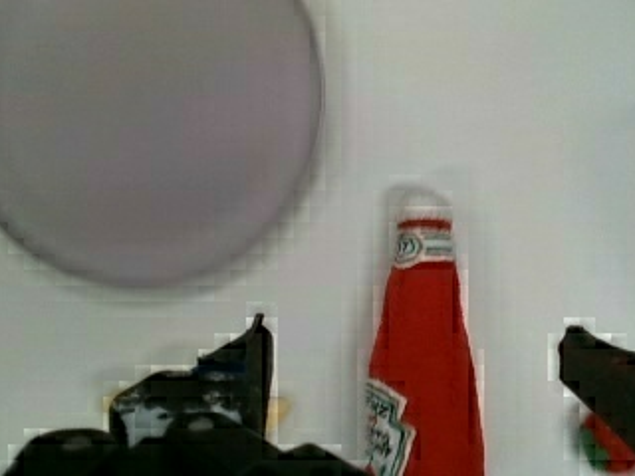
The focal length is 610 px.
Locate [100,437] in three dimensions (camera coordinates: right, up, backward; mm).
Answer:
(-34, -31, -95)

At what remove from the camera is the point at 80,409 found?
374 millimetres

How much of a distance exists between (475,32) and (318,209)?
14.1cm

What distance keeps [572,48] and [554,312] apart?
0.163 metres

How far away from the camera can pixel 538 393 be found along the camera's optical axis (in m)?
0.399

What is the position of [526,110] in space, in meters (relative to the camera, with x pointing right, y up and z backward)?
(0.128, 0.078, -0.379)

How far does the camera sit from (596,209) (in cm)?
39.2

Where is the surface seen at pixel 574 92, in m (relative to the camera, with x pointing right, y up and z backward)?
(0.157, 0.089, -0.381)

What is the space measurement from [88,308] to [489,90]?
277 millimetres

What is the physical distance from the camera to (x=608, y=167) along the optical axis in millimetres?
389

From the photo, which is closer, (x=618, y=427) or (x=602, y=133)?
(x=618, y=427)

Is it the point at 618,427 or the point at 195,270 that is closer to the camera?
the point at 618,427

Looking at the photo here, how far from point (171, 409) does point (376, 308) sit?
287mm

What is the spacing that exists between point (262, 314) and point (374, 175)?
0.359 feet

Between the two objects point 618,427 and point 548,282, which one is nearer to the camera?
point 618,427

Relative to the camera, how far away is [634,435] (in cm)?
14.6

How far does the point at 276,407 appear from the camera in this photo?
0.384 metres

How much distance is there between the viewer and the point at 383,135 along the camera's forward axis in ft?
1.220

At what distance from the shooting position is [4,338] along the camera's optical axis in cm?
36.6

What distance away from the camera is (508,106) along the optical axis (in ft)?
1.239

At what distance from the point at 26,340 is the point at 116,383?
0.196 feet
